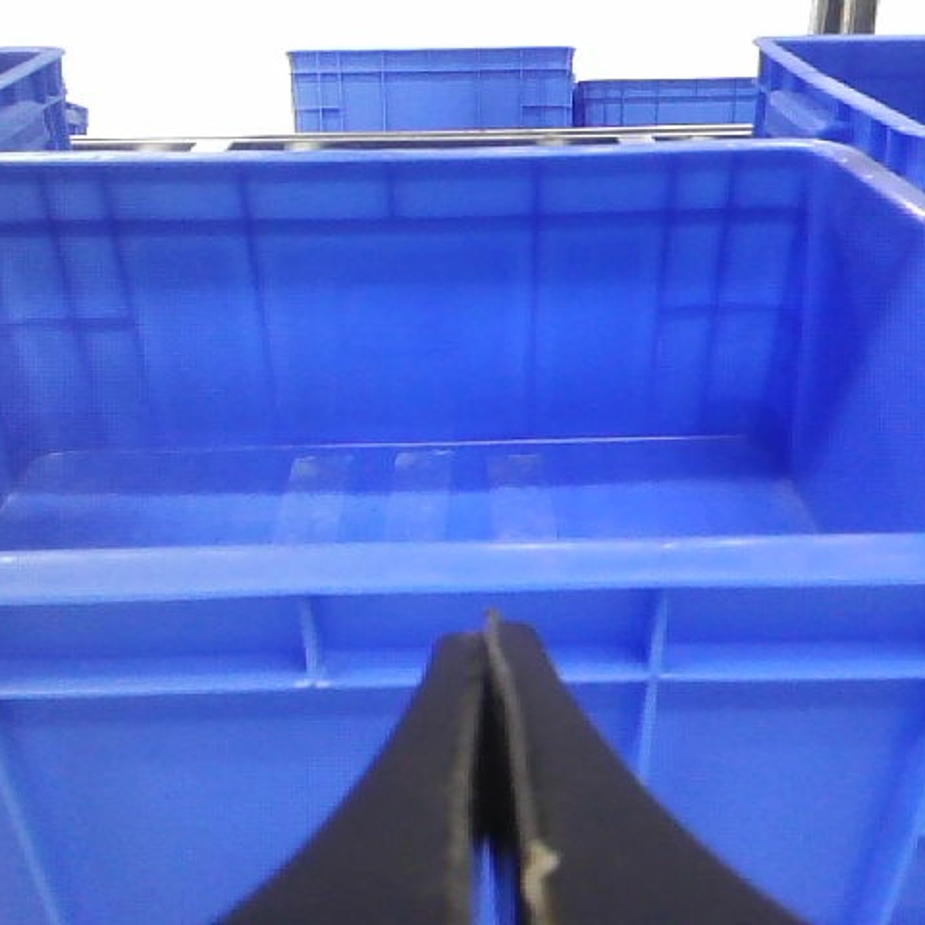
Distance from the end of the fingers to the box at (434, 567), please. In m, please. Digits only. Answer: 0.062
